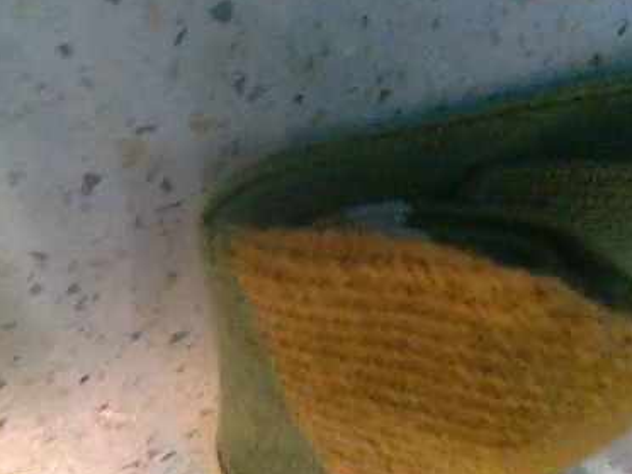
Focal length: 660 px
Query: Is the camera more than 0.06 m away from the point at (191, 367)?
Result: yes
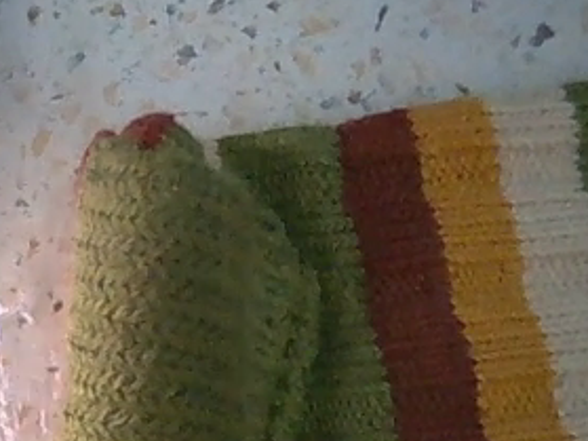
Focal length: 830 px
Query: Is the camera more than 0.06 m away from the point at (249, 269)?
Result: yes
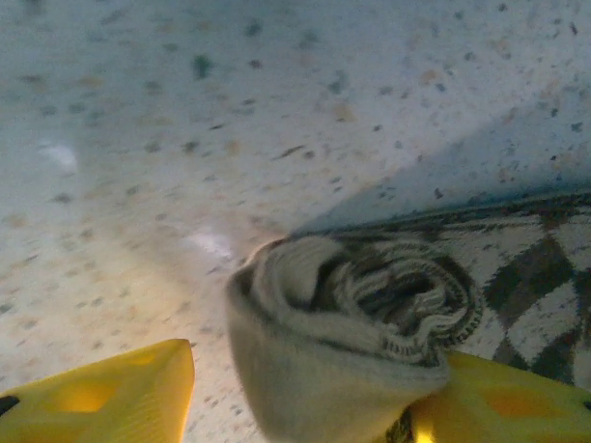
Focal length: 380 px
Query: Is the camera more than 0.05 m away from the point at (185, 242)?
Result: yes
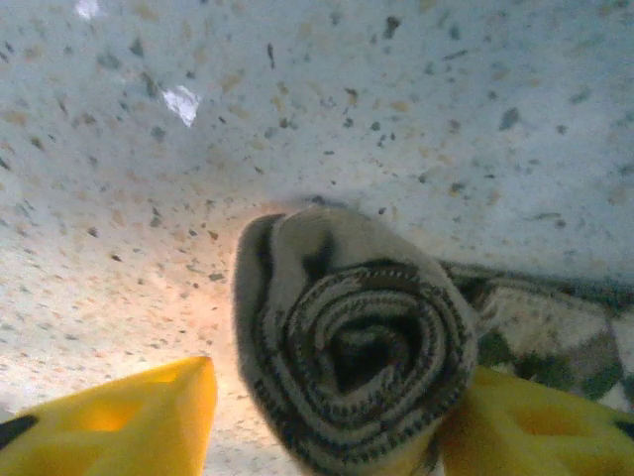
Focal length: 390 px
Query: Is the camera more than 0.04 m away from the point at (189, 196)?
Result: yes
